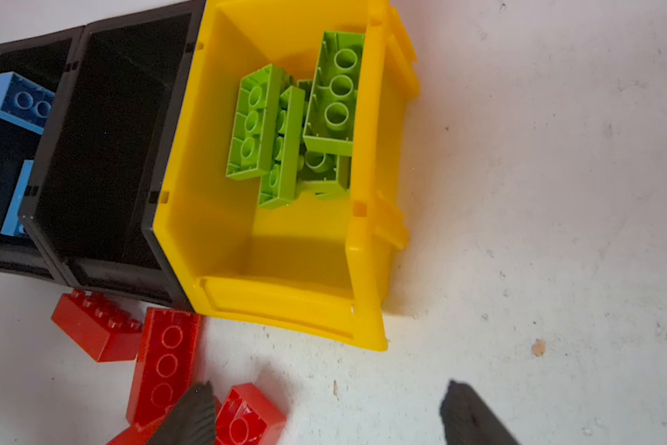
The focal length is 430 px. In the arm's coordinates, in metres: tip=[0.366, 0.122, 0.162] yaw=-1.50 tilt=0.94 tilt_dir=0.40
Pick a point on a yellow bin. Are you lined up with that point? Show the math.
Yellow bin: at (285, 294)
Spot straight below the gripper: (450, 382)
Error right in the image ≈ -0.074 m
Error up in the image ≈ 0.040 m
Image right, in the arm's axes = (cos(yaw), sin(yaw)) = (cos(-1.50), sin(-1.50)) = (0.071, -0.997)
Image up, in the arm's axes = (-sin(yaw), cos(yaw)) = (0.997, 0.071)
Move = error right × image right + error up × image up = -0.074 × (0.071, -0.997) + 0.040 × (0.997, 0.071) = (0.035, 0.077) m
Target = tip + move = (0.366, 0.122) + (0.035, 0.077) = (0.401, 0.199) m
Length of the move = √(0.035² + 0.077²) = 0.085 m
Lined up (within 0.02 m)? 0.085 ≥ 0.02, so no
